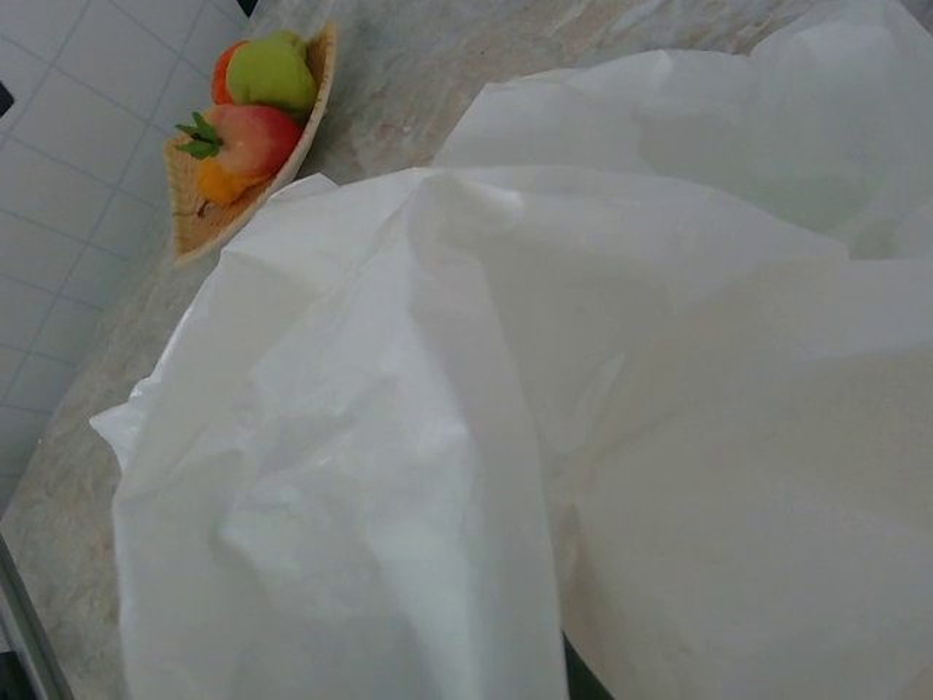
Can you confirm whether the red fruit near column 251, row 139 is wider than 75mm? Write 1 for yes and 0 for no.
0
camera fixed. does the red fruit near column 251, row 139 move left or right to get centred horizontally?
right
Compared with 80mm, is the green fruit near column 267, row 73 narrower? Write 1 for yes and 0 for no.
1
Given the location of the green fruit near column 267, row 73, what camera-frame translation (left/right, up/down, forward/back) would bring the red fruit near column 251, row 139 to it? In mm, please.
right 6mm, then up 53mm, then forward 13mm
